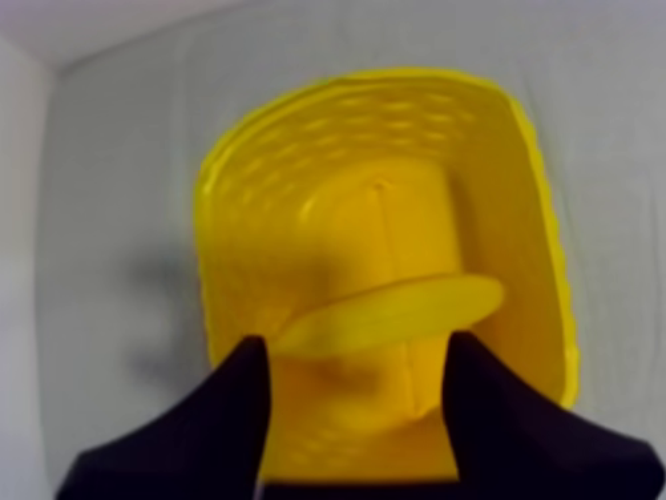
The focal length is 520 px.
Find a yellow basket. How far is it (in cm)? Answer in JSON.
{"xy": [515, 186], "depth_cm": 25.8}
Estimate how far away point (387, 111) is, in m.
0.294
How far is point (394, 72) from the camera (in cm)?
26.1
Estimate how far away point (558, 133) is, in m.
0.354
